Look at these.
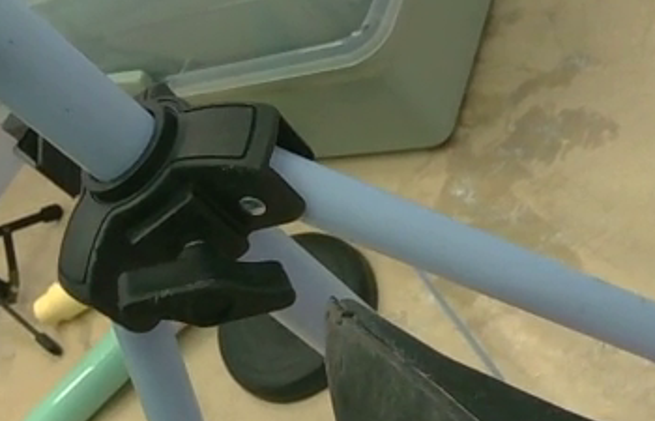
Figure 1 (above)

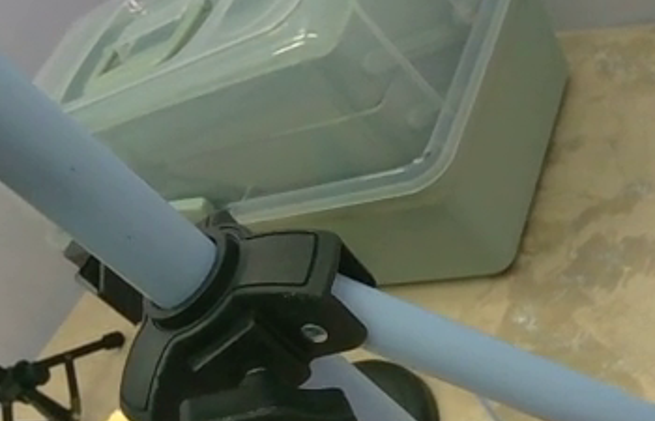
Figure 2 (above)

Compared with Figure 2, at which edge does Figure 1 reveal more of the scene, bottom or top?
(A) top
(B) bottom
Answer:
B
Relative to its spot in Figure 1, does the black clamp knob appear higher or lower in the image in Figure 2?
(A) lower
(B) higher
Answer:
A
